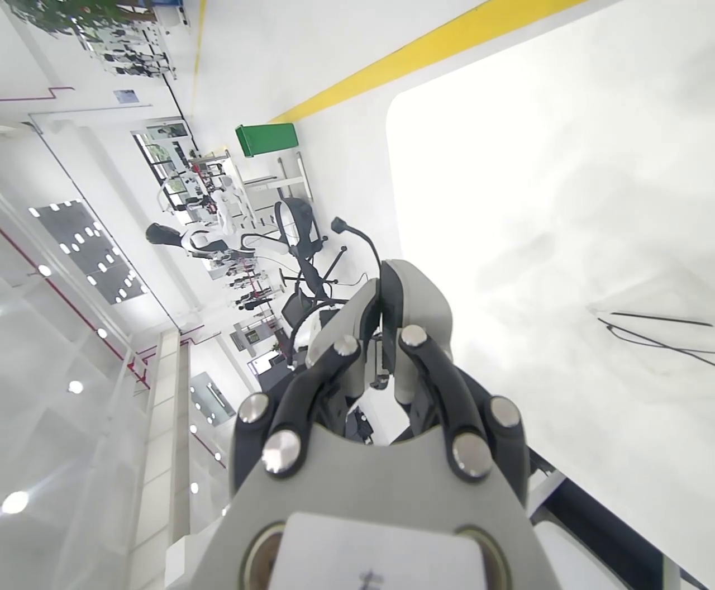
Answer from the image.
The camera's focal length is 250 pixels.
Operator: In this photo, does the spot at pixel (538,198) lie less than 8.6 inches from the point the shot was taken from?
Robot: no
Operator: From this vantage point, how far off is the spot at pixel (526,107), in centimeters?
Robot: 25.7 centimeters
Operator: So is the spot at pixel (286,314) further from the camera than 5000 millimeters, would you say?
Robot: no
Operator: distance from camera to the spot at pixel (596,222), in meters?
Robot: 0.246 meters
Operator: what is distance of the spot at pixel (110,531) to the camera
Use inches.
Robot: 163.9 inches
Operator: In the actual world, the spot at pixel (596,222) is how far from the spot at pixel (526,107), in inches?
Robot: 5.4 inches
